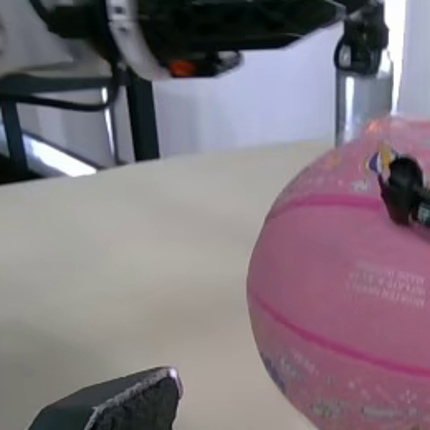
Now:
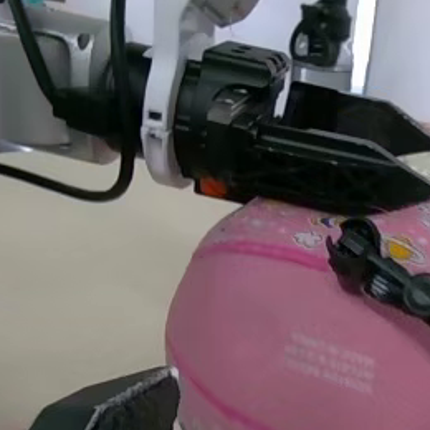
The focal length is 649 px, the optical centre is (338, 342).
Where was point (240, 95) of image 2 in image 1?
moved
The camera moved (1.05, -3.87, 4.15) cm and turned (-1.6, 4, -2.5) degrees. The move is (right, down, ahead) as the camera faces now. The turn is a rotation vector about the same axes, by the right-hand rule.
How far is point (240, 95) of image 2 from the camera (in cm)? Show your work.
Match in image 1: it moved, so can't triangulate
Estimated depth: about 25.6 cm
